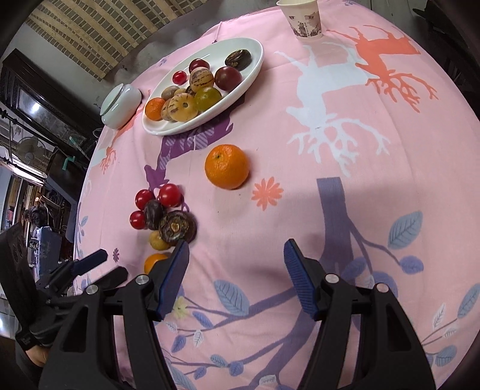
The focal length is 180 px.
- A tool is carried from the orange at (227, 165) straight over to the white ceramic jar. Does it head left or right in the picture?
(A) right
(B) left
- B
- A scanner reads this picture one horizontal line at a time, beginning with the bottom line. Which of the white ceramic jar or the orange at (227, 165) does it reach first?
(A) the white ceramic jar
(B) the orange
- B
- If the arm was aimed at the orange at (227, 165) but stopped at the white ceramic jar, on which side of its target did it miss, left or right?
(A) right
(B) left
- B
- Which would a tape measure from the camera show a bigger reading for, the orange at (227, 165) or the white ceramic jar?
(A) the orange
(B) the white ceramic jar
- B
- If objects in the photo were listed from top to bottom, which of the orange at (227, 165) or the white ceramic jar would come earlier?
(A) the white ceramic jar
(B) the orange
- A
